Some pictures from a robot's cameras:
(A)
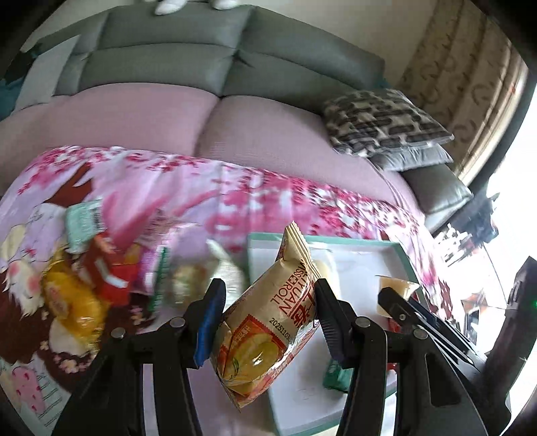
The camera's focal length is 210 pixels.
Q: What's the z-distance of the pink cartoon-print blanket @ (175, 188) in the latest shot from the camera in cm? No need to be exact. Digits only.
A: 28
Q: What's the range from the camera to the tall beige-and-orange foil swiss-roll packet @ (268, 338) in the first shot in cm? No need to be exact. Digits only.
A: 9
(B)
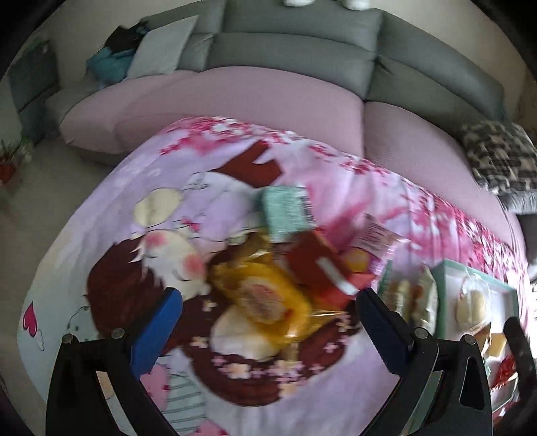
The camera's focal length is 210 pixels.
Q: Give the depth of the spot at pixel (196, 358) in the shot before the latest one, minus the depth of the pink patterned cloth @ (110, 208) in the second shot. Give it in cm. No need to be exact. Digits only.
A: -16
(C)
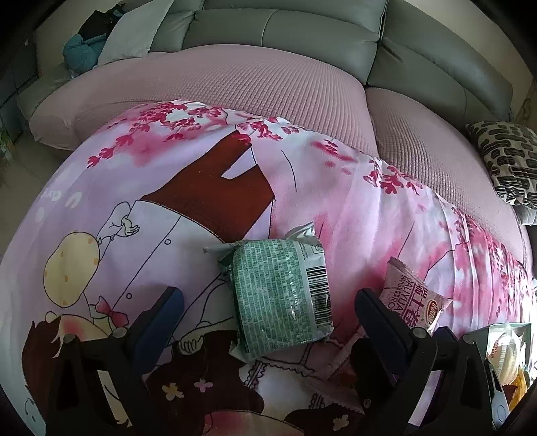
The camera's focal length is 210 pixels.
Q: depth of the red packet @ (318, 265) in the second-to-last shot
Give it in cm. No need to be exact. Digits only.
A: 18
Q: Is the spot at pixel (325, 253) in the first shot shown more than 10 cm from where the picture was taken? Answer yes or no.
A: yes
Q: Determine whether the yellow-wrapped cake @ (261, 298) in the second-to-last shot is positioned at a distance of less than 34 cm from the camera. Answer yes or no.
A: yes
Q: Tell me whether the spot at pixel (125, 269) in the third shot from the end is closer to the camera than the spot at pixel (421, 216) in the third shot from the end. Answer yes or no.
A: yes
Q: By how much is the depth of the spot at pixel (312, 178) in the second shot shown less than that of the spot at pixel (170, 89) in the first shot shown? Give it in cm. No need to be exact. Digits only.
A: 30
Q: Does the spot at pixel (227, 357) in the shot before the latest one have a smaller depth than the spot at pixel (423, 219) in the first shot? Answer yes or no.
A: yes
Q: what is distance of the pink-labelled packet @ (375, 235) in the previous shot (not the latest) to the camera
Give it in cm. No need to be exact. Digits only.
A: 20
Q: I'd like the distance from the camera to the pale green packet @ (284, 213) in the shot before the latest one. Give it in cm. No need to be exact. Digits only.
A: 21
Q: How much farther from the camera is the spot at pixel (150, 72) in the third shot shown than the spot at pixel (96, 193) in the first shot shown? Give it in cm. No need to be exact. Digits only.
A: 12
